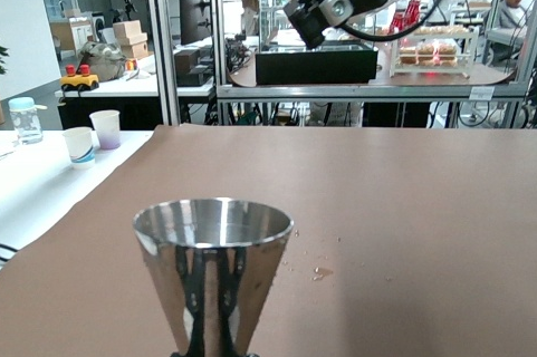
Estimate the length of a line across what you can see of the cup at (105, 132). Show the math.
Real size ≈ 9.6 cm
Endpoints: (104, 111), (106, 149)
Size in the image = √((106 − 104)² + (149 − 111)²) = 38 px
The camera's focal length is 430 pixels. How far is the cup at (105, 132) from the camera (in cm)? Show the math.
Distance from the camera = focal length × real size / size in the image = 430 × 9.6 / 38 = 108.6 cm
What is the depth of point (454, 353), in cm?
45.0
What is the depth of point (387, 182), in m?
0.848
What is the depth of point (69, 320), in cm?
52.0
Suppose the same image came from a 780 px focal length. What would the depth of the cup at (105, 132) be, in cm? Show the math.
Distance from the camera = focal length × real size / size in the image = 780 × 9.6 / 38 = 197.1 cm
